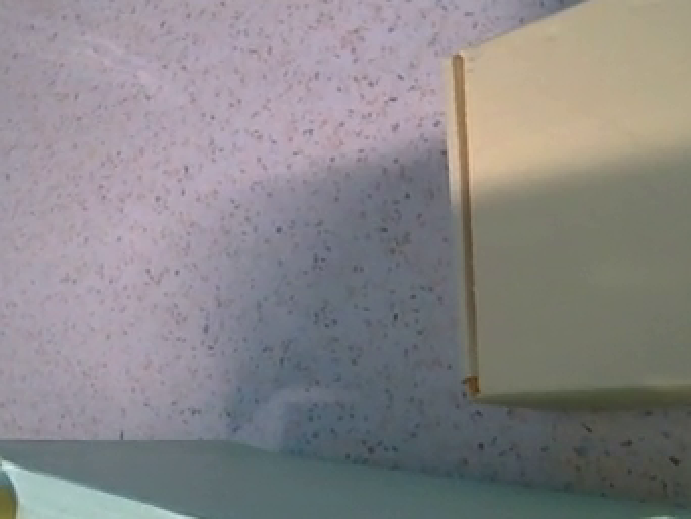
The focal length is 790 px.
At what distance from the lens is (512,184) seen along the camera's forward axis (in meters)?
0.219

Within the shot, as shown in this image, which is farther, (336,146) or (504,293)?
(336,146)

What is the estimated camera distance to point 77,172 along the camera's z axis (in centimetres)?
47.5

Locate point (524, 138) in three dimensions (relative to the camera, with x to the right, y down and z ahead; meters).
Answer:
(0.049, -0.033, 0.219)

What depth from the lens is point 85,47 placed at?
49.0 centimetres

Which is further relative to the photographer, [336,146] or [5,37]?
[5,37]

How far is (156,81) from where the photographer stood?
1.403ft

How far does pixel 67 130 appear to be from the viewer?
1.609 feet

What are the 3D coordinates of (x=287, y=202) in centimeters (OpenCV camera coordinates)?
(-2.5, -2.4, 34.3)

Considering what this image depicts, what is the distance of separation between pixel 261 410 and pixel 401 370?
0.253 ft

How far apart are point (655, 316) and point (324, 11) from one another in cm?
21.4

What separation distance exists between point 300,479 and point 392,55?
17.4 centimetres

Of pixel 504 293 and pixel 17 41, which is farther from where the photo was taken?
pixel 17 41

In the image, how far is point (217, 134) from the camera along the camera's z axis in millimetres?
384

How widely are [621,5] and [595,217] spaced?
5.5cm

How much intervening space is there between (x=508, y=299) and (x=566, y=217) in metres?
0.027

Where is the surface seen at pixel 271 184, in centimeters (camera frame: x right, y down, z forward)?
(-3.3, -3.3, 35.2)

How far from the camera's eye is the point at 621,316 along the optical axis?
193 mm

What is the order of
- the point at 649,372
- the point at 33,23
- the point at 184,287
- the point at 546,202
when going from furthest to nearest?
the point at 33,23 → the point at 184,287 → the point at 546,202 → the point at 649,372

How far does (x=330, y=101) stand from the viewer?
1.096ft

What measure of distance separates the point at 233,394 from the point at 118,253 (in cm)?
12.8

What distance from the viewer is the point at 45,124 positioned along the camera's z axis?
513mm

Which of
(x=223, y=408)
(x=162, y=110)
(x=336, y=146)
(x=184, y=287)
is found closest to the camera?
(x=336, y=146)
